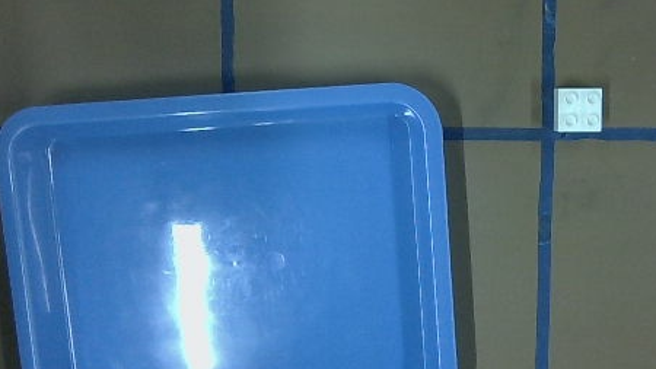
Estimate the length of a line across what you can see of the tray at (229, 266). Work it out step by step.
Real size ≈ 34.0 cm
Opposite edges: (9, 283), (451, 256)
Size in pixels = √((451 - 9)² + (283 - 256)²) = 443 px
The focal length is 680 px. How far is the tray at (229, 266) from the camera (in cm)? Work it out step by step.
Distance = focal length × real size / size in pixels = 680 × 34.0 / 443 = 52.2 cm
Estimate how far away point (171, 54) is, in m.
0.52
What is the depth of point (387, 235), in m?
0.53
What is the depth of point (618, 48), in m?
0.51
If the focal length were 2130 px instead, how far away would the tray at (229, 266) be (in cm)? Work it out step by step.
Distance = focal length × real size / size in pixels = 2130 × 34.0 / 443 = 163.5 cm
